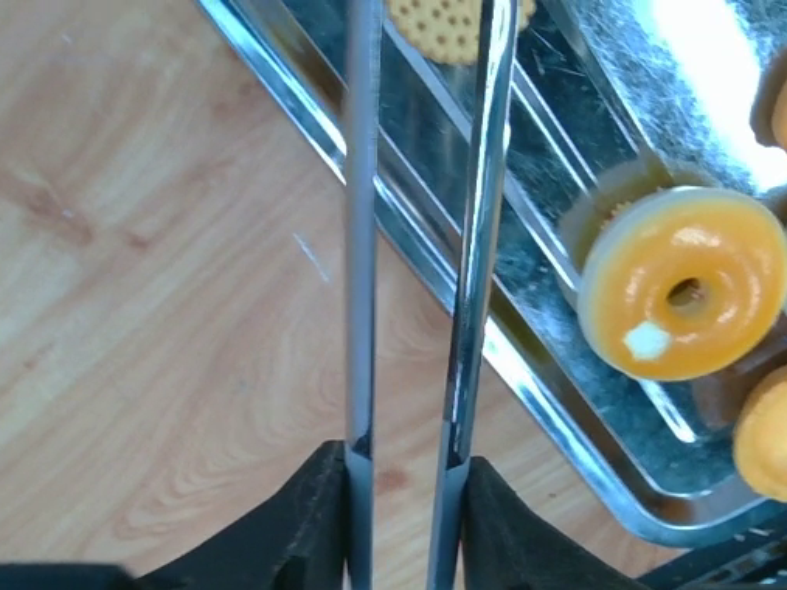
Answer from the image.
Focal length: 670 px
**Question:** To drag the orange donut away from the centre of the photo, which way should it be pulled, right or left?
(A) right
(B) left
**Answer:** (A) right

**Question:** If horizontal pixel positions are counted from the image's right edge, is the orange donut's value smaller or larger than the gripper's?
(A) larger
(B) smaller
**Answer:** (B) smaller

